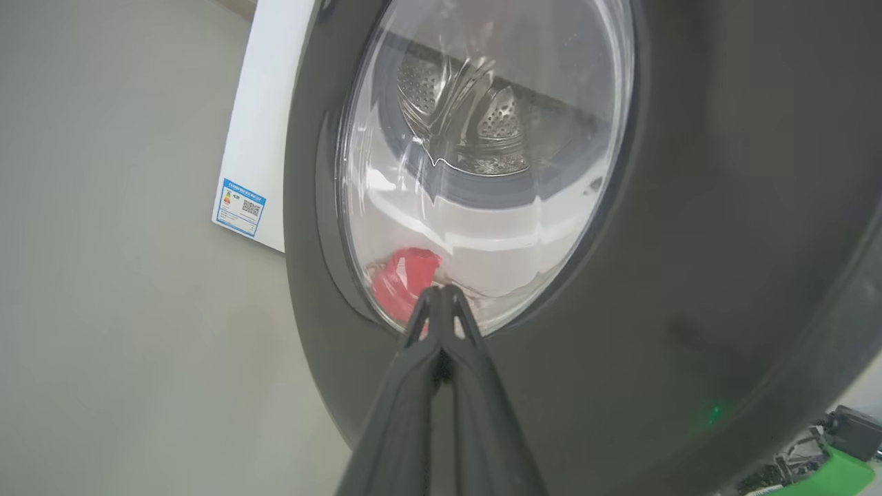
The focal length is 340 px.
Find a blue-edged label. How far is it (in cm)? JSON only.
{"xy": [238, 207], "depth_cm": 57.2}
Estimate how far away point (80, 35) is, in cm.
66.3
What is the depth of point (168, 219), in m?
0.578
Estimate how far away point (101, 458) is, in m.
0.373
